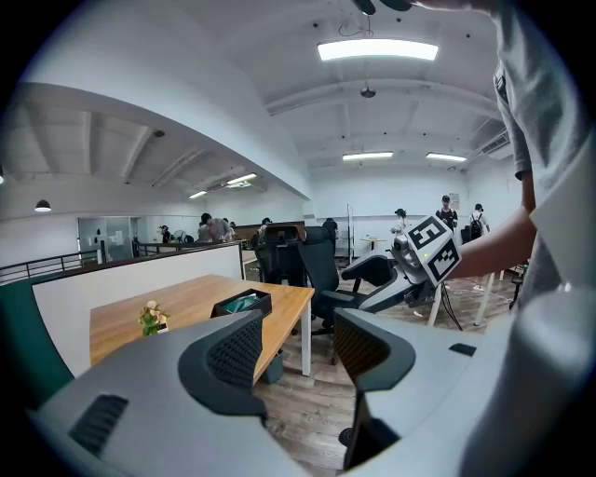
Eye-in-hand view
Point column 386, row 194 or point column 328, row 247: which one is farther away from the camera?
point column 386, row 194

Tell me the distance from the viewpoint to point column 352, row 195. I need it in cm. No need to be exact.
420cm

Is it point column 243, row 164 or point column 188, row 266 that's closer to the camera?
point column 188, row 266

